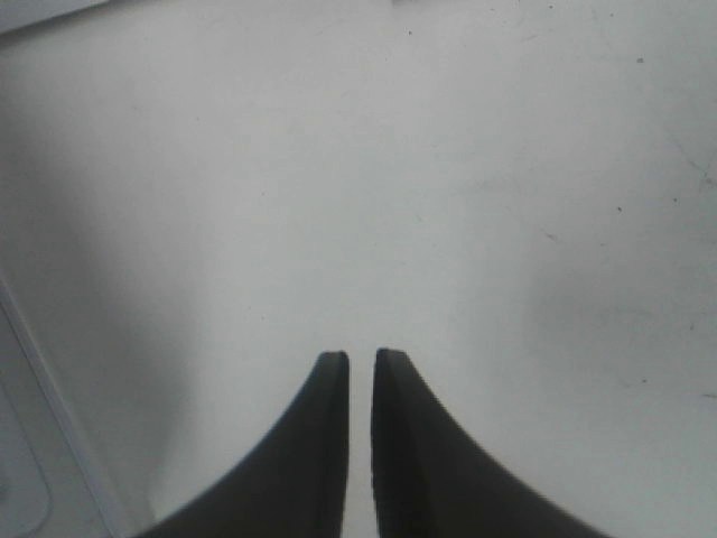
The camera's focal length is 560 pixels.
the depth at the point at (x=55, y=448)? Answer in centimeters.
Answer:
That's 31.8 cm.
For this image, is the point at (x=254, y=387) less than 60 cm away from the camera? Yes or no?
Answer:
yes
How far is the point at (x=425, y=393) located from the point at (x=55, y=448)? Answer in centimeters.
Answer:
They're about 29.9 cm apart.
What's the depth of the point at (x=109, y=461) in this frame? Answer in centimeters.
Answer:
Approximately 30.5 cm.
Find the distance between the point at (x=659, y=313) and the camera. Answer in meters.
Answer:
Maybe 0.223 m.
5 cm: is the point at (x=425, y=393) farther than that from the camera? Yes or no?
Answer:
yes
